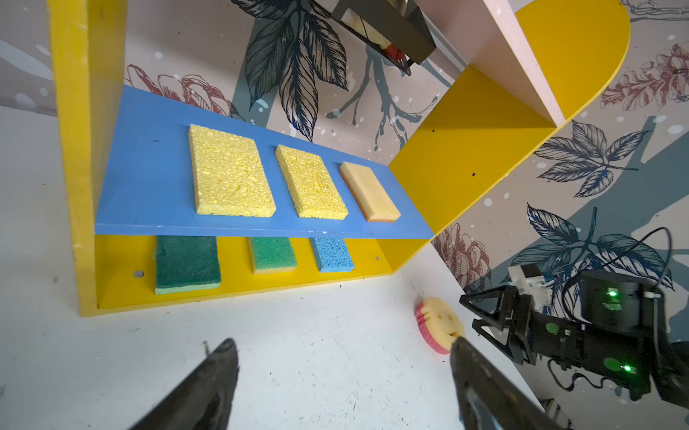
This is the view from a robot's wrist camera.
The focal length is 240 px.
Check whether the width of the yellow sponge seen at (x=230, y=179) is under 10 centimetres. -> Yes.
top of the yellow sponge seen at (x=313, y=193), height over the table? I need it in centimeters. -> 16.1 centimetres.
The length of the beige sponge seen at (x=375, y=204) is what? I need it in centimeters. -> 12.2 centimetres.
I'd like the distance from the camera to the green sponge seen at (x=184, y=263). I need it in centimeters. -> 30.6 centimetres.
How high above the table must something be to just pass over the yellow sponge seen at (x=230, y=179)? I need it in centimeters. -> 16.0 centimetres.
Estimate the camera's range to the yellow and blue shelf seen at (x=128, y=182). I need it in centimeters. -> 21.4 centimetres.
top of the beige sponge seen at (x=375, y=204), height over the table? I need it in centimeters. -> 16.7 centimetres.
